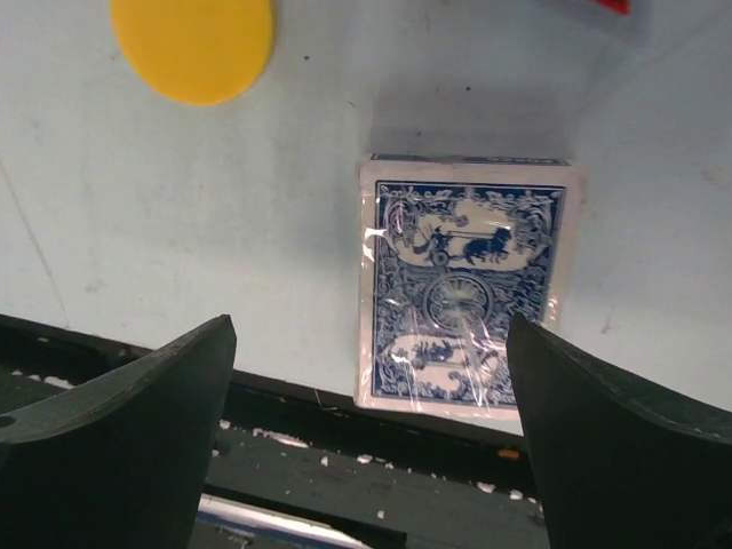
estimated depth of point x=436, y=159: 15.1 centimetres
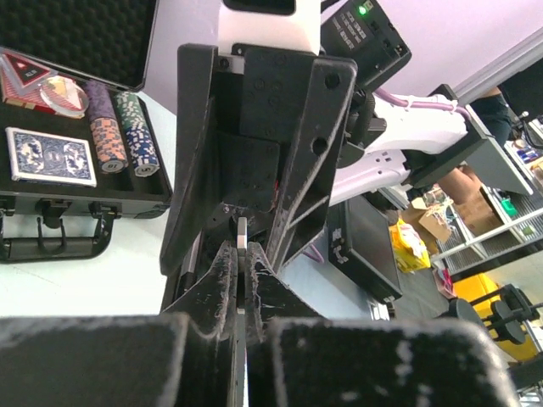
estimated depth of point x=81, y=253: 41.5 centimetres
